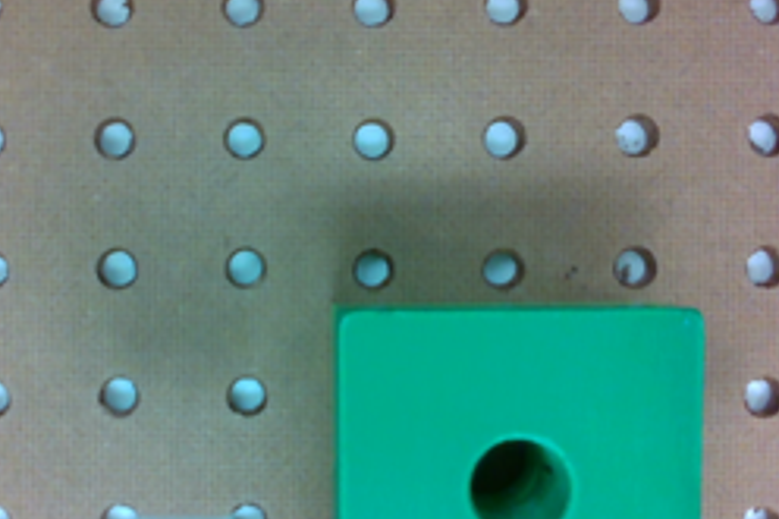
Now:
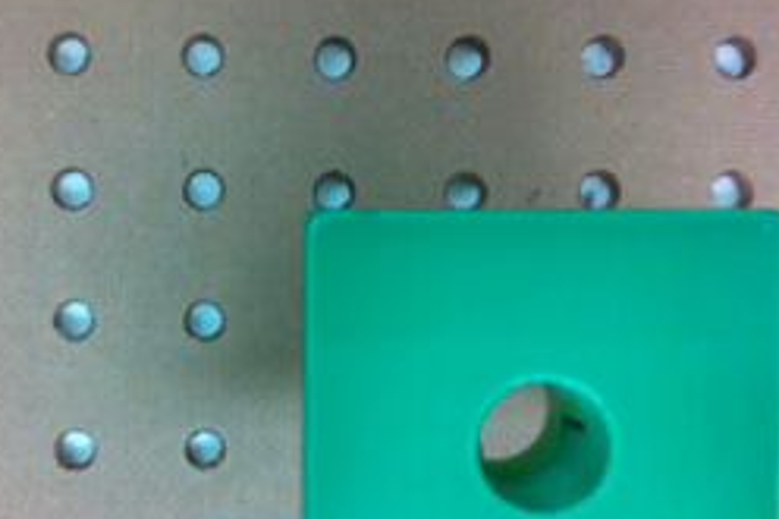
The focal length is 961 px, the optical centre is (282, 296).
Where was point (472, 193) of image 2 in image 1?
[510, 268]
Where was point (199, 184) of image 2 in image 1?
[240, 262]
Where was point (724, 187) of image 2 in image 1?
[758, 261]
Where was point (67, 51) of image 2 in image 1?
[112, 136]
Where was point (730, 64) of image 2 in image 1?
[763, 141]
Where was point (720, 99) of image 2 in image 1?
[754, 175]
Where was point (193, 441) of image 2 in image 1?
[236, 514]
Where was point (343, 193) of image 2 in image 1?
[383, 269]
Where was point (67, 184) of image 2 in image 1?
[112, 263]
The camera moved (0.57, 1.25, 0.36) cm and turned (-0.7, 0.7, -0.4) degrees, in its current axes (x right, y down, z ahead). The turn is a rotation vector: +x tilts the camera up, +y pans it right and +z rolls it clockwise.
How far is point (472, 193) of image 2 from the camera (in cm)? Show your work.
Same point in image 1: (510, 268)
Lens distortion: small
Without the rotation = (510, 268) rotated by (0.7, -0.7, 0.4) degrees = (498, 258)
Disparity in y = 258 - 193 = 65 px
Pixels from centre = 258 - 296 = -38 px
Depth = (focal length × move down - pixels from centre × move ahead) / disparity = (961 × 1.25 - (-38) × 0.36) / 65 = (1201.25 - (-13.68)) / 65 = 1214.93 / 65 = 18.7 cm
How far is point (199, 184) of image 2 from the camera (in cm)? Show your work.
Same point in image 1: (240, 262)
Lens distortion: small
Without the rotation = (240, 262) rotated by (0.7, -0.7, 0.4) degrees = (228, 250)
Disparity in y = 250 - 184 = 66 px
Pixels from centre = 250 - 296 = -46 px
Depth = (focal length × move down - pixels from centre × move ahead) / disparity = (961 × 1.25 - (-46) × 0.36) / 66 = (1201.25 - (-16.56)) / 66 = 1217.81 / 66 = 18.5 cm
